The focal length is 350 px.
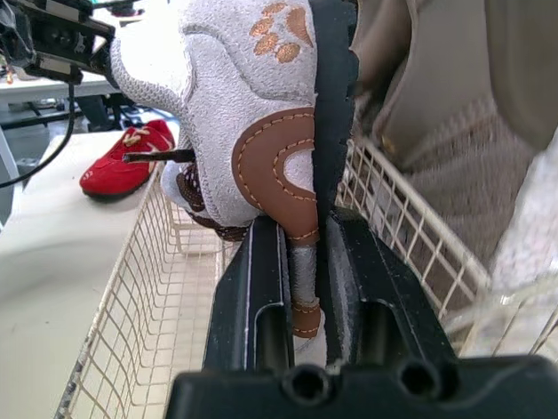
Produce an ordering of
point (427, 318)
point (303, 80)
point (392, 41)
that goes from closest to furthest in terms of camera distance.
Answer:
point (427, 318)
point (303, 80)
point (392, 41)

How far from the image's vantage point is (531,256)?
0.091 metres

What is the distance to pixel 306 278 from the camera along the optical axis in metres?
0.091

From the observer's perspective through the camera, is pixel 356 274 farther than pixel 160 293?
No

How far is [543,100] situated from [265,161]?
6.5cm

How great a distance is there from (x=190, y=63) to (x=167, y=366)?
250 millimetres

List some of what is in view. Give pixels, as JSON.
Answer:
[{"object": "red shoe", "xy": [127, 169]}]

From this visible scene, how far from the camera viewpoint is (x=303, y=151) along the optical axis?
84mm

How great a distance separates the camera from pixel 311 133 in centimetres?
8.5

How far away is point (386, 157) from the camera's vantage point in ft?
0.453

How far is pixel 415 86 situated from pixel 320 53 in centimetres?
3.3

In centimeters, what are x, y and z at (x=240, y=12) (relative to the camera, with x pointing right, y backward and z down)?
(-0.9, -8.3, -4.7)

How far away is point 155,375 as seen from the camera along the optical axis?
259 mm

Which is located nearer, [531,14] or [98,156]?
[531,14]

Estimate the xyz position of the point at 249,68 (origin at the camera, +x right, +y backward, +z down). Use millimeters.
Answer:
(-7, -81, -33)

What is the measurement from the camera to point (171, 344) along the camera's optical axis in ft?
0.928

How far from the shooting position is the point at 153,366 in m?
0.266

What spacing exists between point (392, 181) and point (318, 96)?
0.065 m
